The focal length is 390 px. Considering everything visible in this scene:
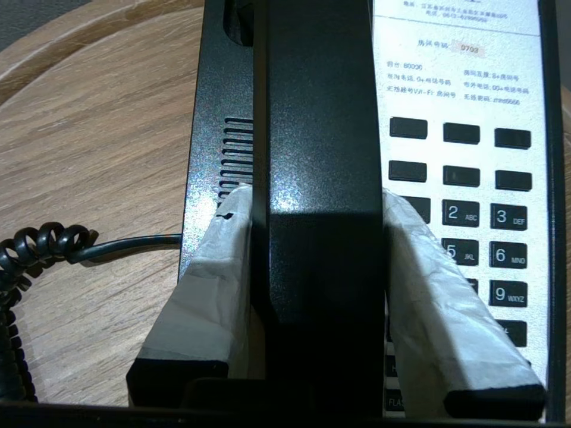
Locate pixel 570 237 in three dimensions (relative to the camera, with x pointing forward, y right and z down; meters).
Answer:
(0.212, 0.154, 0.013)

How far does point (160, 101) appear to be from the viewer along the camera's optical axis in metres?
0.20

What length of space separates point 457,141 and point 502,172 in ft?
0.07

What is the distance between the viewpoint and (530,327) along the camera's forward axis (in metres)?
0.16

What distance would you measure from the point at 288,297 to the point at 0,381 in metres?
0.14

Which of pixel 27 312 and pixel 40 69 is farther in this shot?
pixel 40 69

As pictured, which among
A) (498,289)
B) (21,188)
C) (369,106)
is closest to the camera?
(369,106)

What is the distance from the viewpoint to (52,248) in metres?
0.17

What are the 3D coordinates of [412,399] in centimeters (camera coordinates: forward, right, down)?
(7.2, 2.4, 3.5)

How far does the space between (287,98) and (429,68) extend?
0.302 ft

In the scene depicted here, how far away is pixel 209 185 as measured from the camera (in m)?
0.15

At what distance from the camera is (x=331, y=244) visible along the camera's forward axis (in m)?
0.09

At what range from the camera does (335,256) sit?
0.09 metres

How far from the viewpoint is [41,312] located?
0.17m

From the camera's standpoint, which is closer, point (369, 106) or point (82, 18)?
point (369, 106)

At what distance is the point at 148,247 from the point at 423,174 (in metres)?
0.13

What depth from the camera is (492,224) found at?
16.0 centimetres

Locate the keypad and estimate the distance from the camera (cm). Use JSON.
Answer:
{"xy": [462, 179], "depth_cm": 16.0}

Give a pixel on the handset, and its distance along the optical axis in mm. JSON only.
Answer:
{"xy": [319, 149], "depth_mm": 98}
